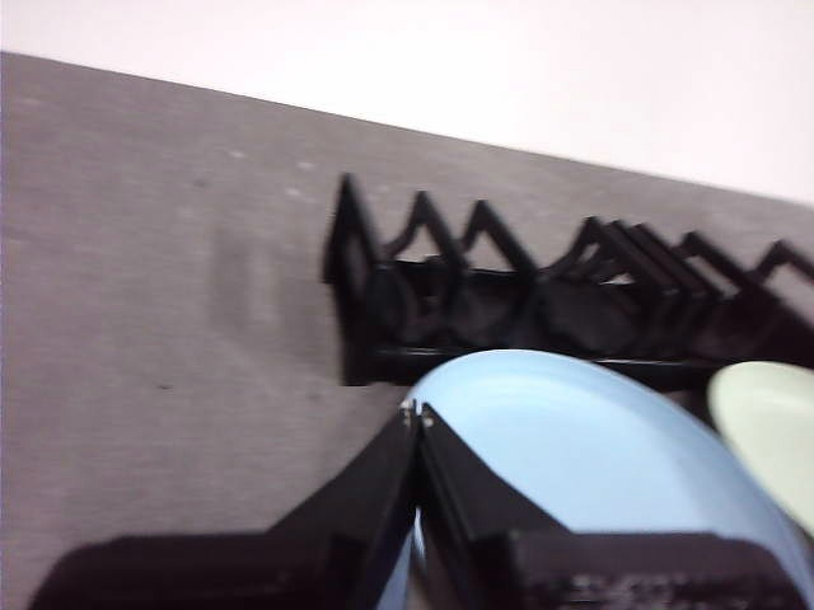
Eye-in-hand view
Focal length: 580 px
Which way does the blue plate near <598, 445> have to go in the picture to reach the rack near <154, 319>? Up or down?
up
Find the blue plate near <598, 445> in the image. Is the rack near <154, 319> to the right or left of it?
left
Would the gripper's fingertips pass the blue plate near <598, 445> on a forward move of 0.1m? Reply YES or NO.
NO
